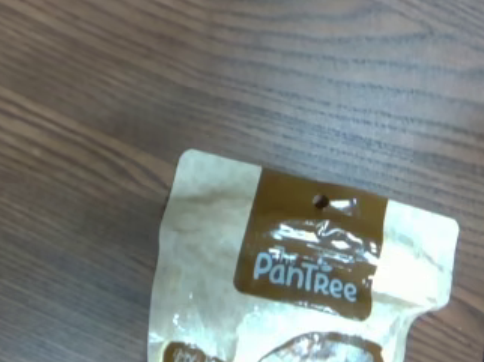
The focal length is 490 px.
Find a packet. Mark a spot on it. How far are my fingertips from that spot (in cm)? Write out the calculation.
Where the fingertips would meet: pixel (217, 339), depth ≈ 9.5 cm
Packet: pixel (305, 263), depth ≈ 24.8 cm
Ahead = object depth - fingertip depth = 24.8 - 9.5 = 15.3 cm
Right of the fingertips ≈ 4.3 cm
Down from the fingertips ≈ 1.5 cm
Total distance = sqrt(ahead^2 + right^2 + down^2) = sqrt(15.3^2 + 4.3^2 + 1.5^2) = 16.0 cm
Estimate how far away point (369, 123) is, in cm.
26.2
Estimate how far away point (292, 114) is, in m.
0.26
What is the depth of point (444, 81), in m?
0.26
